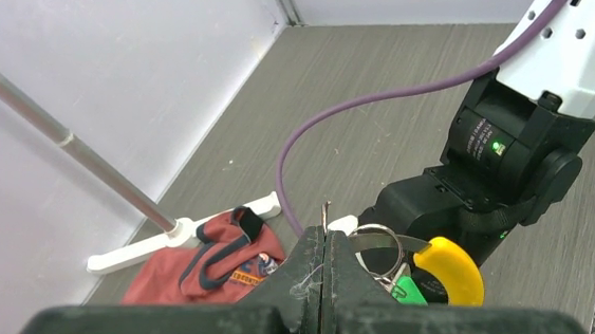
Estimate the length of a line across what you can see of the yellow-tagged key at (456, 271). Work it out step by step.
Real size ≈ 1.6 cm
Edges: (442, 284), (472, 259)
Apparent size = √((472 - 442)² + (284 - 259)²) = 39 px
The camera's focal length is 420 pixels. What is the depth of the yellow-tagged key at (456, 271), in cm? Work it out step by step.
Distance from the camera = focal length × real size / apparent size = 420 × 1.6 / 39 = 17.2 cm
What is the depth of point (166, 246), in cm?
66.2
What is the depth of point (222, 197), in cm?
72.3
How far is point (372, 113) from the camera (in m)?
0.709
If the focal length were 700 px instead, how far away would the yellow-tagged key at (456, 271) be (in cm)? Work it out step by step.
Distance from the camera = focal length × real size / apparent size = 700 × 1.6 / 39 = 28.7 cm
